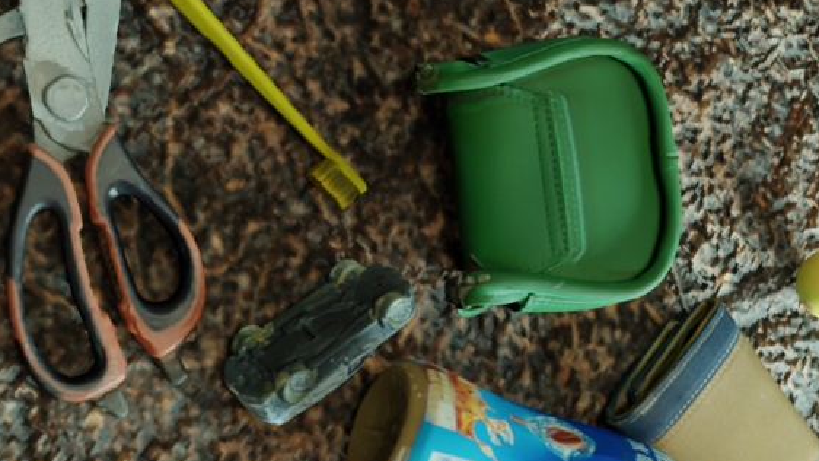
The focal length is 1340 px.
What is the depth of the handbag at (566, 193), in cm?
63.8
